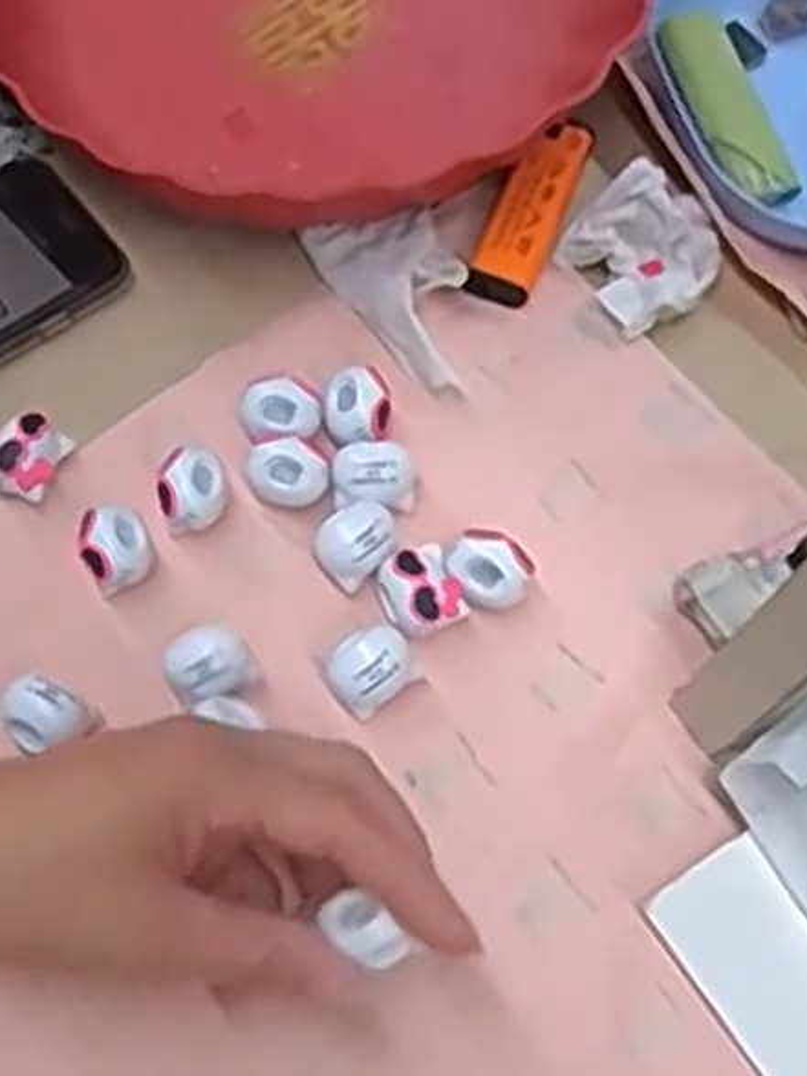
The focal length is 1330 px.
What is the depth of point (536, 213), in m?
0.457
